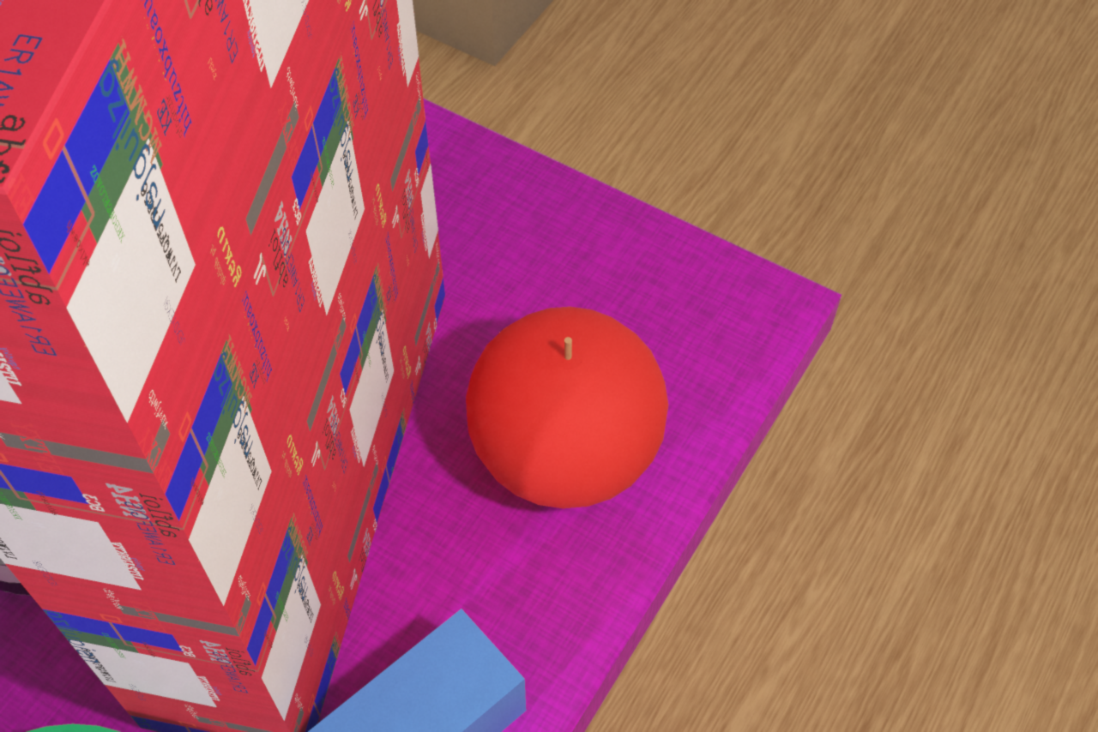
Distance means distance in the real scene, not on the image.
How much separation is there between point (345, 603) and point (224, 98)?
23.4cm

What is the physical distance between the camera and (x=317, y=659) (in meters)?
0.445

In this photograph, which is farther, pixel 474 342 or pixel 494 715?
pixel 474 342

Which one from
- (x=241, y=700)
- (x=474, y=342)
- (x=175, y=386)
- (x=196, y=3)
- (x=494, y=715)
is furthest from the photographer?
(x=474, y=342)

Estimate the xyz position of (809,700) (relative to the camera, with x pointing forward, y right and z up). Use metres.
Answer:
(1.371, 0.265, -0.341)

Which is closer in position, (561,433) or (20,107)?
(20,107)

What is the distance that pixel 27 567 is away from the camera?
1.127ft

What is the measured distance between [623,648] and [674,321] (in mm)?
142

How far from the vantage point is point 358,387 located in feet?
1.437

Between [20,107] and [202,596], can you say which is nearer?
[20,107]

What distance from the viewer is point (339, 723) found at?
0.428 m

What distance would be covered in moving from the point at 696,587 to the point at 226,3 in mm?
1224

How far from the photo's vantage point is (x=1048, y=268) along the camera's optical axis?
166.6cm

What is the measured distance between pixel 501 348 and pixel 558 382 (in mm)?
28

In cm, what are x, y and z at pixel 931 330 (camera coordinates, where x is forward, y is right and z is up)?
(161.6, 45.9, 4.3)

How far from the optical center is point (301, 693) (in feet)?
1.415

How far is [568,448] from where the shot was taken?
0.455 meters

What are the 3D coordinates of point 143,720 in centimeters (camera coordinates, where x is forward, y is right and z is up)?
(45.0, -13.6, -11.9)

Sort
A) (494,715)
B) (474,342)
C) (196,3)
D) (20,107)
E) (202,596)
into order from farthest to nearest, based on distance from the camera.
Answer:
(474,342), (494,715), (202,596), (196,3), (20,107)

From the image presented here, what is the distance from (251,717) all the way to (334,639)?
51 mm

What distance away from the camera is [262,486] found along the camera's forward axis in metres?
0.353

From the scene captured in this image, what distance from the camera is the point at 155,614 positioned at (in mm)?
354

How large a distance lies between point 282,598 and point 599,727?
101.8 cm
